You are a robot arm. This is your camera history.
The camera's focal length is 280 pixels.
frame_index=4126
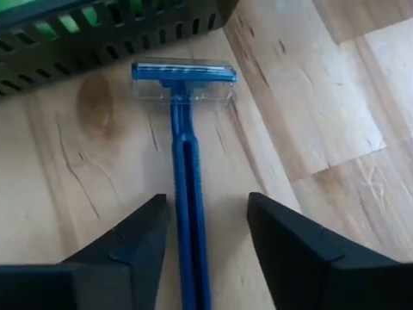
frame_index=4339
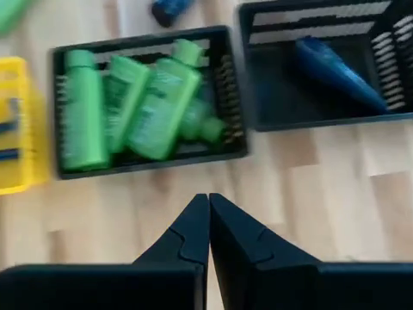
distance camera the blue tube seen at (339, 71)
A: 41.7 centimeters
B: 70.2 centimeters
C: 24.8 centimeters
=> C
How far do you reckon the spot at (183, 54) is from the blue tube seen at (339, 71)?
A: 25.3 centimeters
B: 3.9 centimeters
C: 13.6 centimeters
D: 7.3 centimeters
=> C
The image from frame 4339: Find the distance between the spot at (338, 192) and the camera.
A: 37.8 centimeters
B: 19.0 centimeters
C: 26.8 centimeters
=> C
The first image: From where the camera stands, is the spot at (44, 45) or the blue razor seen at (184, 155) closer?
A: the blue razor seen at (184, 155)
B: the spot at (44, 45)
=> B
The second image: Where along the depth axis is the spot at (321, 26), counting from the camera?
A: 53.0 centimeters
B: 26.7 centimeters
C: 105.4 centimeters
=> B
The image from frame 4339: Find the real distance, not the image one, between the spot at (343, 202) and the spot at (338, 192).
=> 1.0 centimeters
